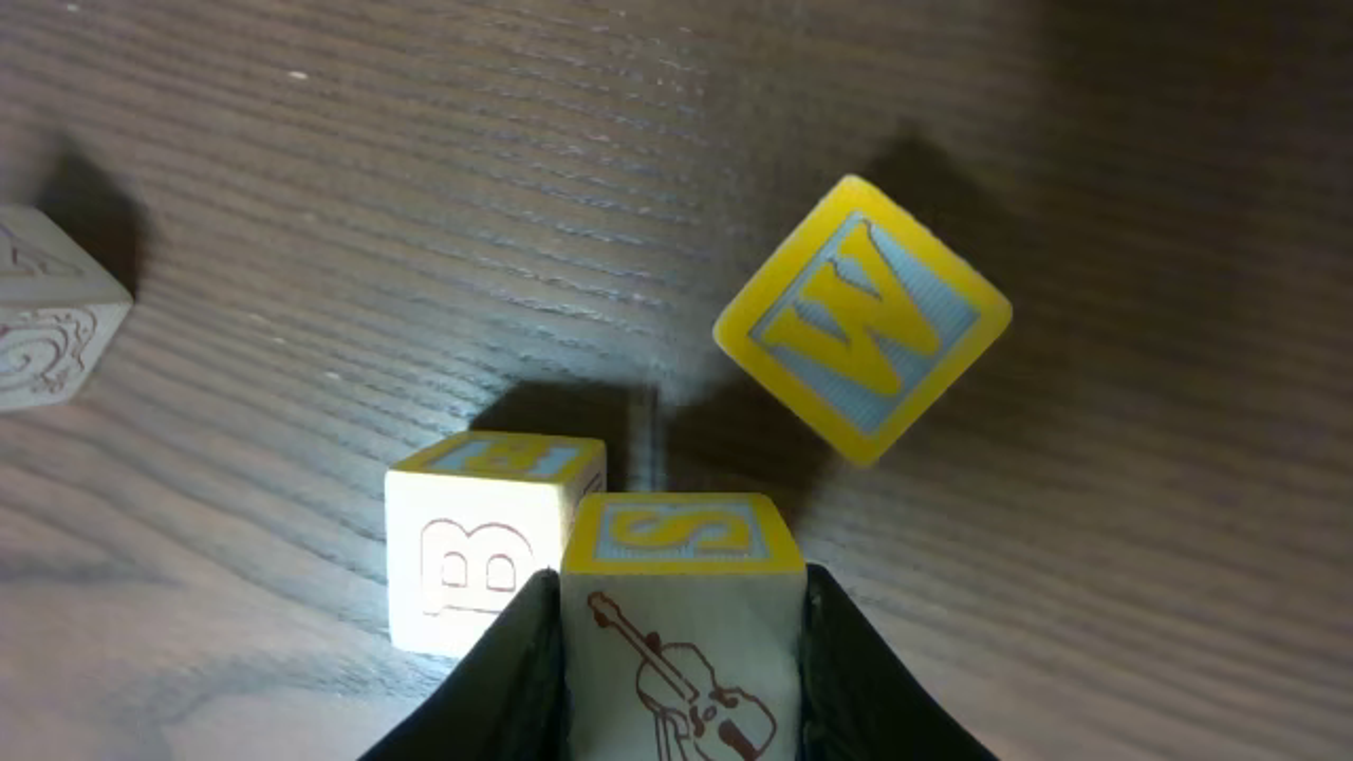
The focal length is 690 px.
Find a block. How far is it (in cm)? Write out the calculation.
Position in the image: (867, 316)
Opposite edges: (787, 405), (935, 239)
Apparent size = √((935 − 787)² + (405 − 239)²) = 222 px
True size ≈ 3.0 cm
Depth = focal length × true size / apparent size = 690 × 3.0 / 222 = 9.3 cm
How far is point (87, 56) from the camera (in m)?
0.136
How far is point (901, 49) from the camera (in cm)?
11.5
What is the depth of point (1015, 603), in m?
0.125
